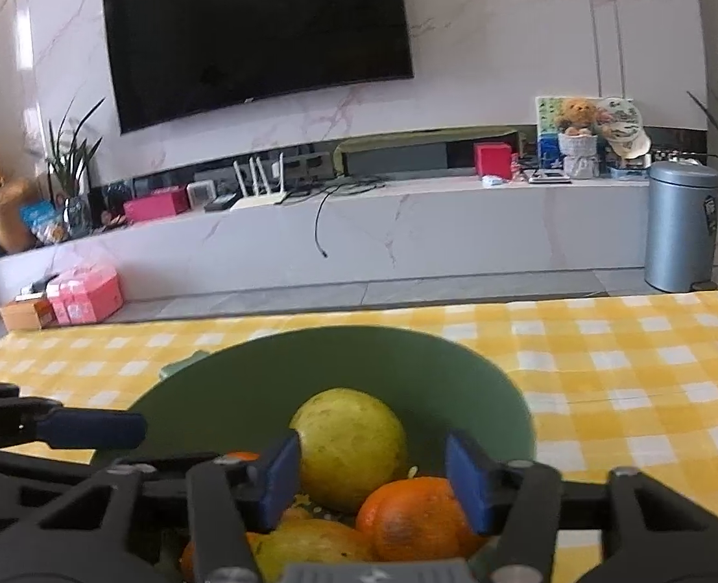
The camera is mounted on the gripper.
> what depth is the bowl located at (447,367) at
24.8 cm
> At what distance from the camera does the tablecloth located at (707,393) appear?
28.3 cm
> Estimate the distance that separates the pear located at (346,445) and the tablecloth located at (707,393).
26.8 cm
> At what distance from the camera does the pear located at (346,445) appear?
22.9 cm
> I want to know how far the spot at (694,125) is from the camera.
153.2 cm
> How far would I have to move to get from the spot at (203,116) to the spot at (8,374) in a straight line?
158.9 cm
